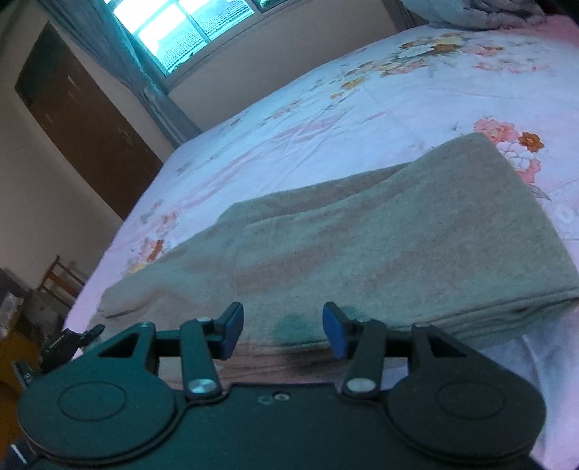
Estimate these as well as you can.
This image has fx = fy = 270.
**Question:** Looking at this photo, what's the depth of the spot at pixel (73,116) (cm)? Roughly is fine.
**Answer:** 155 cm.

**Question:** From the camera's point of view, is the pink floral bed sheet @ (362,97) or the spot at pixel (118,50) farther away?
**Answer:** The spot at pixel (118,50).

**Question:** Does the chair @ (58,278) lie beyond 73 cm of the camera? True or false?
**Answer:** True.

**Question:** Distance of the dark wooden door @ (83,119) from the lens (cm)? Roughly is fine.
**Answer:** 159 cm.

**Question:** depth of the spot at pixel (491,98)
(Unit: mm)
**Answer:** 240 mm.

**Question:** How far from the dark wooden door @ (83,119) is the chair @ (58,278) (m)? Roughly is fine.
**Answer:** 1.30 m.

